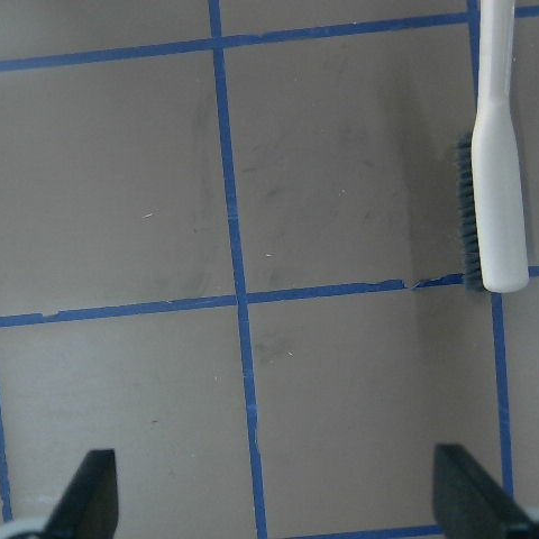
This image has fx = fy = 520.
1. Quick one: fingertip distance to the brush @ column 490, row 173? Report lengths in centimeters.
About 35.6 centimeters from the brush @ column 490, row 173.
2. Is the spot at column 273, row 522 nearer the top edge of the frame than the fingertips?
No.
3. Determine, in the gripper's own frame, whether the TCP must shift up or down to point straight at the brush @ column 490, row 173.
It's up in the gripper's frame.
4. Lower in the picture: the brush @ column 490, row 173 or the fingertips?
The fingertips are lower in the picture.
